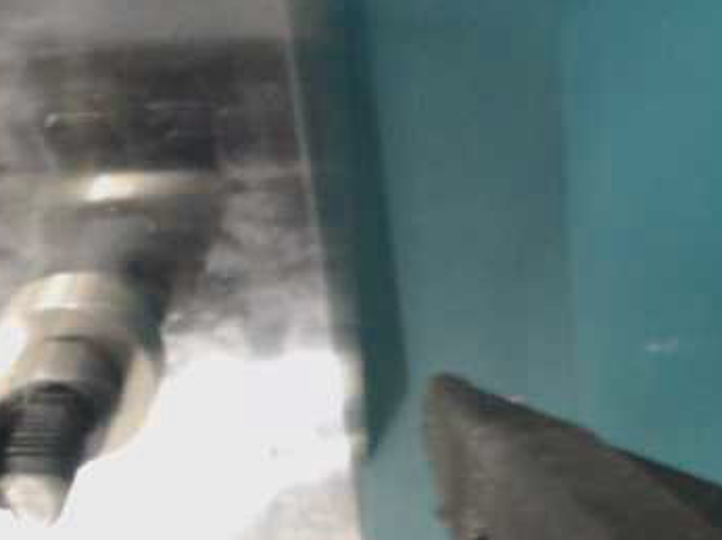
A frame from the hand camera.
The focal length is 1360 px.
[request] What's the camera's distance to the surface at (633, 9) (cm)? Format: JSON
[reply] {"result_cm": 21.4}
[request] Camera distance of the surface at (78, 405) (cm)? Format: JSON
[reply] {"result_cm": 16.8}
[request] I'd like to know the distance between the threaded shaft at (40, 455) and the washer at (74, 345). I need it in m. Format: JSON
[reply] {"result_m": 0.023}
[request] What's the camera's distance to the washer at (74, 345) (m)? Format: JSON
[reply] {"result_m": 0.176}
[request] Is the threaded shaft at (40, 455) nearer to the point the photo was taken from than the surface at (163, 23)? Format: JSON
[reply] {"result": true}
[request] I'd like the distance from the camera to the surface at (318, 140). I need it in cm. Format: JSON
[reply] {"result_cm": 19.8}
